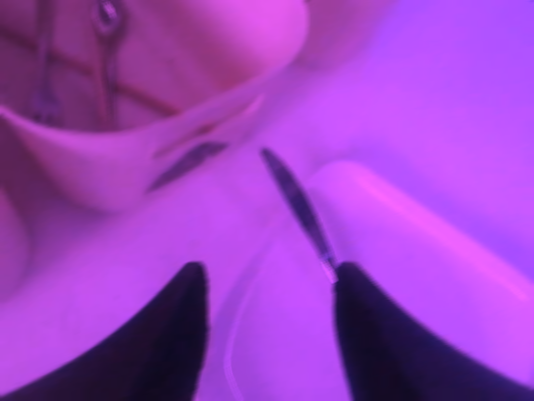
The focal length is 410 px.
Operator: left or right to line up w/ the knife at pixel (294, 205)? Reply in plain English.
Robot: To line up with the knife at pixel (294, 205), the gripper must shift right.
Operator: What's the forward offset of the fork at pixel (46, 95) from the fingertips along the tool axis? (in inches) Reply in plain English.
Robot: To be level with the fork at pixel (46, 95), the gripper must still advance 9 inches.
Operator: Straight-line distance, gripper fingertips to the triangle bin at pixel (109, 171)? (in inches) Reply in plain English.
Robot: The distance separating the triangle bin at pixel (109, 171) from the fingertips is 5 inches.
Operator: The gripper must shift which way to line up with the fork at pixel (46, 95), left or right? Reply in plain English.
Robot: With respect to the fingers, the fork at pixel (46, 95) is located on the left.
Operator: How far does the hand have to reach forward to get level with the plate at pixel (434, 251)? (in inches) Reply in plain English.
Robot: To be level with the plate at pixel (434, 251), the gripper must still advance 8 inches.
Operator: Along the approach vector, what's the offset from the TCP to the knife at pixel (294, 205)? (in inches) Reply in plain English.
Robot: The forward distance from the fingertips along the tool axis to the knife at pixel (294, 205) is 8 inches.
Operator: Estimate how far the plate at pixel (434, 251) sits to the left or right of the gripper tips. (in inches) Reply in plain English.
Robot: Lining my fingers up with the plate at pixel (434, 251) takes a sideways move of 6 inches to the right.
